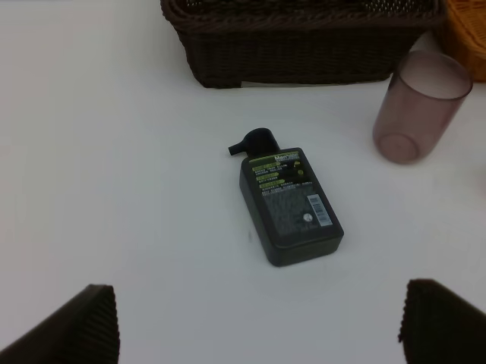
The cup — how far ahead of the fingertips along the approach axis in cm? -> around 30.2 cm
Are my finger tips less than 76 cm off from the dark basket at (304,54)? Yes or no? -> yes
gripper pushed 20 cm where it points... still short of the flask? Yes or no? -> yes
